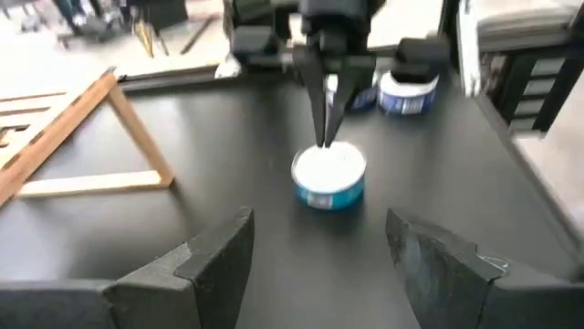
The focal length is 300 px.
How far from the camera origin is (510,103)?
0.570 metres

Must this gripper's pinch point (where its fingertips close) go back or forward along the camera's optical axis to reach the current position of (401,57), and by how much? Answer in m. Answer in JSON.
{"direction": "forward", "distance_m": 0.144}

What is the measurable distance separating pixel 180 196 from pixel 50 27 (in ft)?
16.735

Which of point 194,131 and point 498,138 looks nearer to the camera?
point 498,138

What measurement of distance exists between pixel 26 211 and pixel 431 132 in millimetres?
592

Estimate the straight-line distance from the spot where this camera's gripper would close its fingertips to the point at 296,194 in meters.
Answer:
0.260

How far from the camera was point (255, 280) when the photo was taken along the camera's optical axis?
0.297m

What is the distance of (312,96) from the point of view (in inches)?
10.47

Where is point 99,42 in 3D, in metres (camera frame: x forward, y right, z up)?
(3.481, -2.319, 1.486)

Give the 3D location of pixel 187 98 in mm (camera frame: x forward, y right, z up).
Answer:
(589, -214, 138)

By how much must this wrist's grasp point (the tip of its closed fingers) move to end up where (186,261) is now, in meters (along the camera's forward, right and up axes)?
(-0.045, -0.034, -0.002)

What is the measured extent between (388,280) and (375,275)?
0.012 m

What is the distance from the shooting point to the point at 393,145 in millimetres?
404

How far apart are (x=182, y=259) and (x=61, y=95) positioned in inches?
11.77

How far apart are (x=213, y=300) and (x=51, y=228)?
0.453 meters

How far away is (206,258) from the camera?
6.7cm

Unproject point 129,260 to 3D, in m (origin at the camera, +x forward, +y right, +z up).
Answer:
(0.338, -0.191, -0.107)

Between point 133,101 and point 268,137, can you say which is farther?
point 133,101

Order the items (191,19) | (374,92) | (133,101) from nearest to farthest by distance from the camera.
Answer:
(374,92) → (133,101) → (191,19)

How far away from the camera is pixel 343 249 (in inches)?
12.08

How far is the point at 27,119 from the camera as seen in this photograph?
9.76 inches

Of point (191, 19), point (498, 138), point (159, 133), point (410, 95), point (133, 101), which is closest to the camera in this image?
point (498, 138)

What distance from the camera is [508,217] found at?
0.303 m

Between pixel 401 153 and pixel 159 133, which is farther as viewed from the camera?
pixel 159 133

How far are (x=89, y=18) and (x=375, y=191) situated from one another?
4.753 metres

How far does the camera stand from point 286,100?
52.6cm

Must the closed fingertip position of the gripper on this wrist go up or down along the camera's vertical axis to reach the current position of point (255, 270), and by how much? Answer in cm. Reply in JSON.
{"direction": "down", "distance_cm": 8.8}
